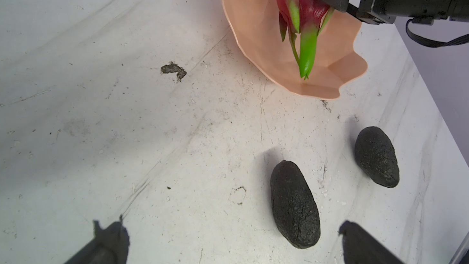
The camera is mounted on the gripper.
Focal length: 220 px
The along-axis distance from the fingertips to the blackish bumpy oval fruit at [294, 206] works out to 0.11 m.
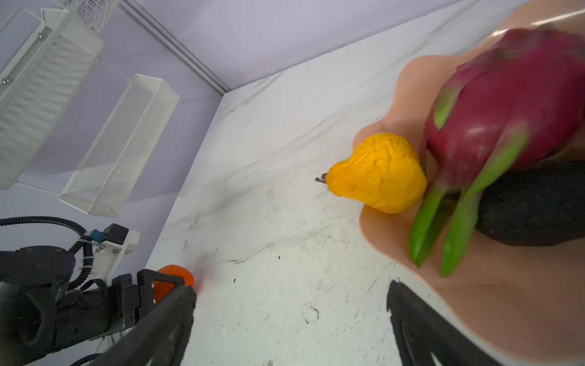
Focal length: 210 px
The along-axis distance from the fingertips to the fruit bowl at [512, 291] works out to 0.04 m.
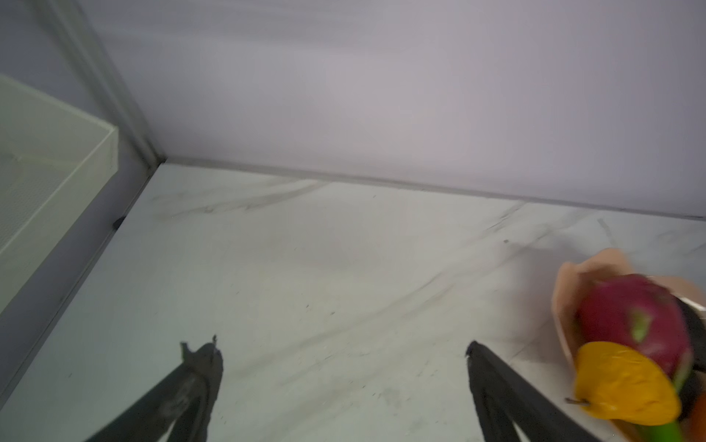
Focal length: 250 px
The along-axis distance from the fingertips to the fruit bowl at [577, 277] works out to 0.21 m.
